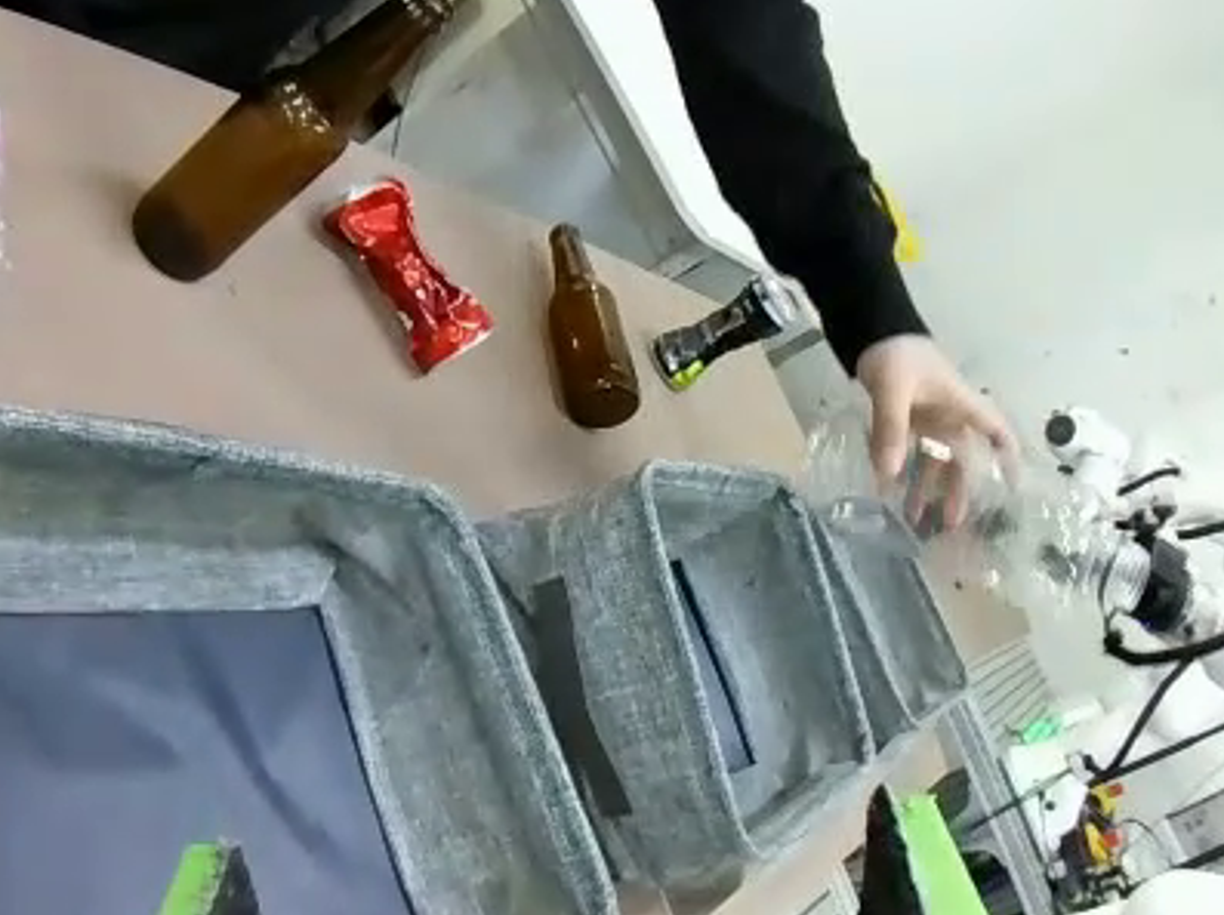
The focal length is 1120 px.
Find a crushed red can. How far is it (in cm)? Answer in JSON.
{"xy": [445, 318], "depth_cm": 65.6}
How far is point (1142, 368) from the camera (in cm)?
314.0
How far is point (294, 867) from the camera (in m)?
0.427
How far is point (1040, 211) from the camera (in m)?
3.308
